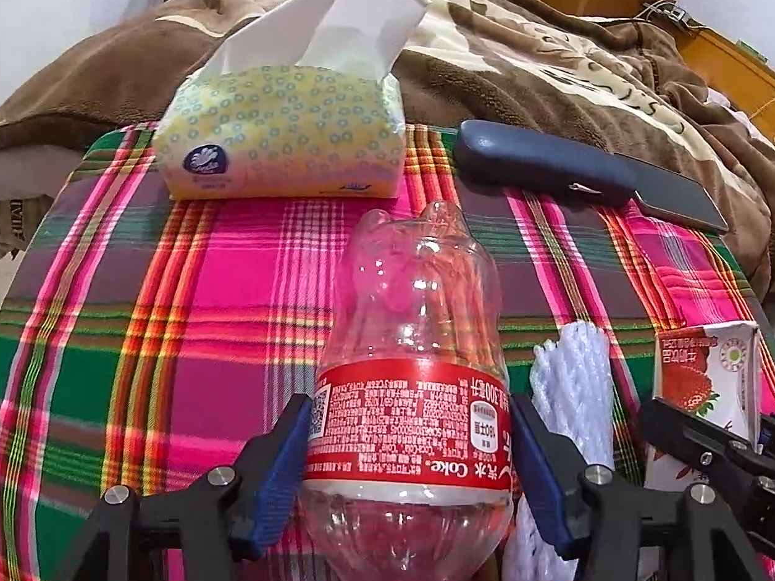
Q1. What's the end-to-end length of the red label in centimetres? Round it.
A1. 5

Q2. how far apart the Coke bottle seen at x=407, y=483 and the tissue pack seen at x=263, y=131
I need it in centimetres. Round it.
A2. 16

